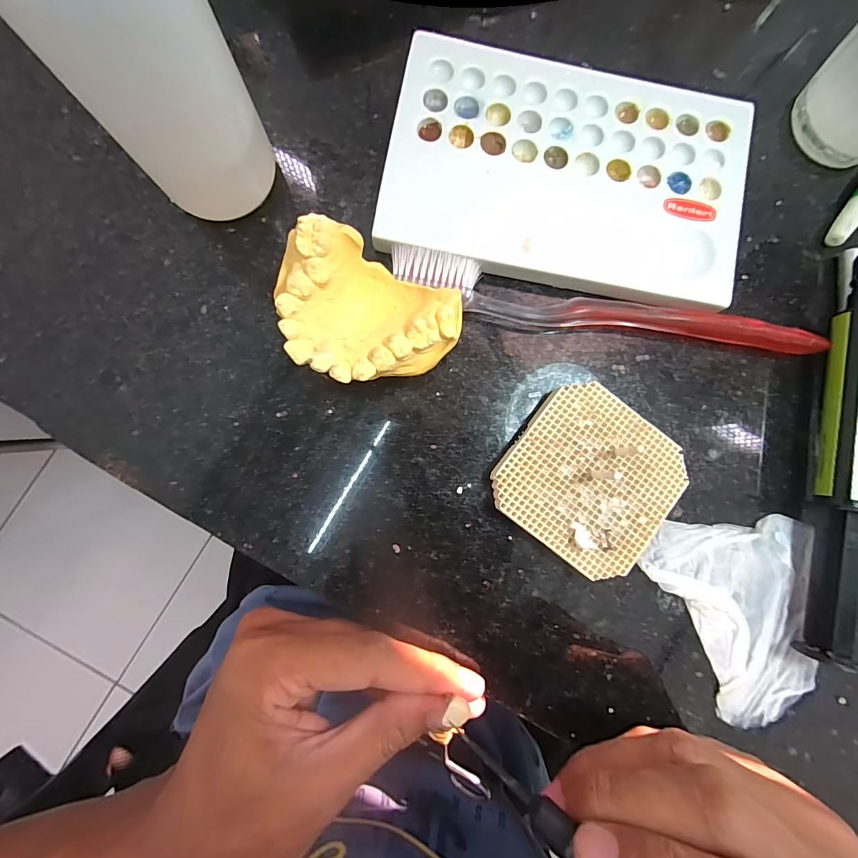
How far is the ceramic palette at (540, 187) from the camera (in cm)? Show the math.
Edge pixels: (391, 137), (742, 214)
True size ≈ 15.7 cm
Apparent size = √((742 − 391)² + (214 − 137)²) = 359 px
Focal length ≈ 390 px
Distance from the camera = focal length × true size / apparent size = 390 × 15.7 / 359 = 17.1 cm
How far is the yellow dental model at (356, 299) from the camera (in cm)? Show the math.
Edge pixels: (273, 298), (461, 298)
True size ≈ 7.1 cm
Apparent size = 461 − 273 = 188 px
Distance from the camera = focal length × true size / apparent size = 390 × 7.1 / 188 = 14.7 cm
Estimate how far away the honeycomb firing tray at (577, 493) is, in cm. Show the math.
Edge pixels: (523, 428), (657, 532)
True size ≈ 7.1 cm
Apparent size = √((657 − 523)² + (532 − 428)²) = 170 px
Distance from the camera = focal length × true size / apparent size = 390 × 7.1 / 170 = 16.3 cm
